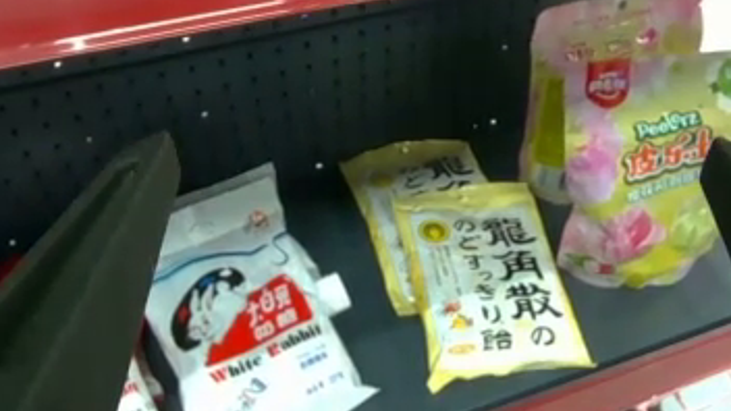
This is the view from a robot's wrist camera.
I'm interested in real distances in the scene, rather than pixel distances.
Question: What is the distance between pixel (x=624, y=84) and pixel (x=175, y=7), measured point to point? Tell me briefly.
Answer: They're about 39.4 cm apart.

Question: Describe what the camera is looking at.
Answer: The camera is looking at a dark store-style shelf with red edges and a perforated back panel. Several bags of packaged sweets stand or lean on it, in white, yellow and pink-and-green packaging. Dark gripper fingers show at the left and right sides of the view.

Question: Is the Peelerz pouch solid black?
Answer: No, the Peelerz pouch is pink and yellow-green.

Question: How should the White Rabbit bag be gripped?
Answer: Gently, since the bag is soft.

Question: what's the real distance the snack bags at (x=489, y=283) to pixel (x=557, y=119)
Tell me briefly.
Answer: They're about 15.0 cm apart.

